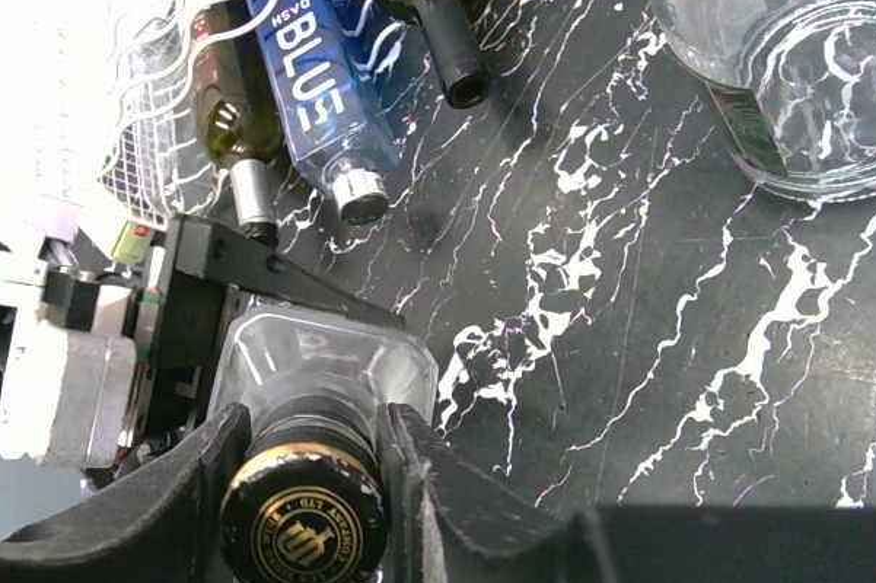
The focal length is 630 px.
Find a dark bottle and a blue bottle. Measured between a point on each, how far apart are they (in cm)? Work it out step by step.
Dark bottle: pixel (440, 21), depth ≈ 37.4 cm
Blue bottle: pixel (337, 133), depth ≈ 39.6 cm
Gap in the image plane ≈ 8.6 cm
Depth gap = 39.6 − 37.4 = 2.2 cm
Total distance = √(gap in the image plane² + depth gap²) = √(8.6² + 2.2²) = 8.9 cm
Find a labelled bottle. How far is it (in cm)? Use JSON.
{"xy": [231, 92], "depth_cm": 48.8}
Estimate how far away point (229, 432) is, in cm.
12.2
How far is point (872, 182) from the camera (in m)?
0.252
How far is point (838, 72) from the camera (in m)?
0.197
